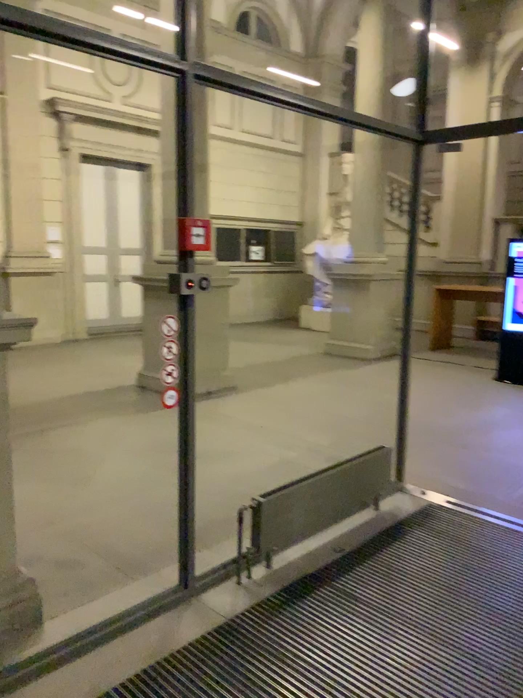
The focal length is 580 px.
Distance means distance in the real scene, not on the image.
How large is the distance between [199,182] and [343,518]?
83.3 inches

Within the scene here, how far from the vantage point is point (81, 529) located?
10.7 ft

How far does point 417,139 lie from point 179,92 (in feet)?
5.98

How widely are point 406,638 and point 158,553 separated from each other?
1.31 metres

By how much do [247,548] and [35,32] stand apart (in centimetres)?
233

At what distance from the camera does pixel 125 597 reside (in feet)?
8.57

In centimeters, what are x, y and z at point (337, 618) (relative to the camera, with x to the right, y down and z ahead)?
(34, 122, 254)

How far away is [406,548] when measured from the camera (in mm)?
3182

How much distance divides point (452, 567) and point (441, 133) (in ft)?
8.35

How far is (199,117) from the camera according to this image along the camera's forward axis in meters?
2.44

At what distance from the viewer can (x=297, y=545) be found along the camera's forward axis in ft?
10.2

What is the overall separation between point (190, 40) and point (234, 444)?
3.18 m

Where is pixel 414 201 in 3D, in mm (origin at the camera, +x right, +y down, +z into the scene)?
(992, -900, 3734)

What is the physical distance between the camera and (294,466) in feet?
15.0

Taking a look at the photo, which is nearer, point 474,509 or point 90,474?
point 474,509

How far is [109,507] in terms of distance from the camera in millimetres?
3590

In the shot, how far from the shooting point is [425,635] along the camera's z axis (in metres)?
2.44

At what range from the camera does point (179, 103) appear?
2.39 meters

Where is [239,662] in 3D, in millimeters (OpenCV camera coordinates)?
(-80, 1245, 2244)
